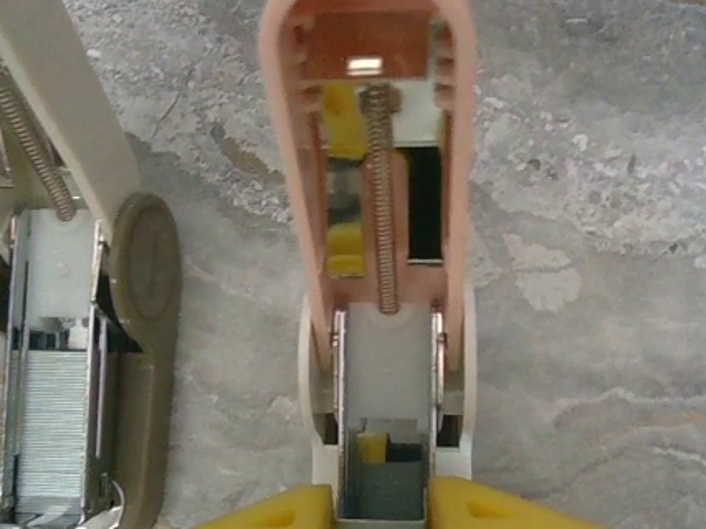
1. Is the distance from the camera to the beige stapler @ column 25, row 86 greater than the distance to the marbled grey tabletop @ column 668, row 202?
No.
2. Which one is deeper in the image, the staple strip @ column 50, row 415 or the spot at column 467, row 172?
The staple strip @ column 50, row 415.
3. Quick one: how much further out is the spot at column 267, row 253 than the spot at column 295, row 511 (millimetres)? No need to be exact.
Approx. 47 millimetres.
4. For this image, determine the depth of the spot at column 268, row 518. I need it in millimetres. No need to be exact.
Approx. 80 millimetres.
